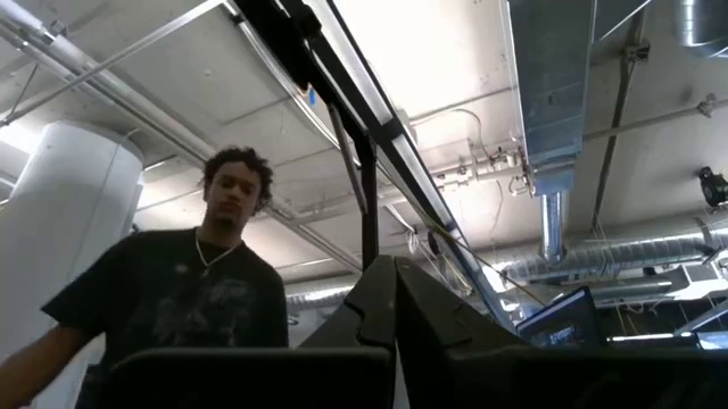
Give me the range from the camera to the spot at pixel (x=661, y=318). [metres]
2.84 metres.
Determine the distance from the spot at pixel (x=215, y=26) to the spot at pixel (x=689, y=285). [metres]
Best guess: 2.92 metres.
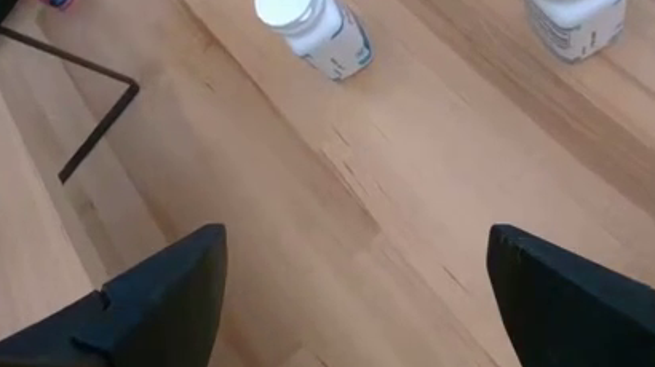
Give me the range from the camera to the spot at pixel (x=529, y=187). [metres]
0.30 metres.
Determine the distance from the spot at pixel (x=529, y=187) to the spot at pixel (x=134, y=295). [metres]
Best guess: 0.27 metres.
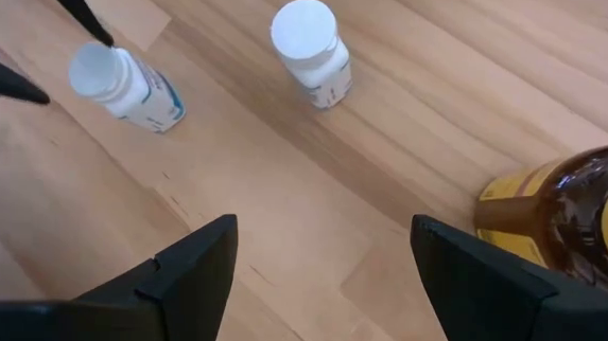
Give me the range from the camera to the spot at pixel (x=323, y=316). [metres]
0.26 metres.
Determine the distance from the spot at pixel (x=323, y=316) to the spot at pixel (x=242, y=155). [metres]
Best guess: 0.14 metres.
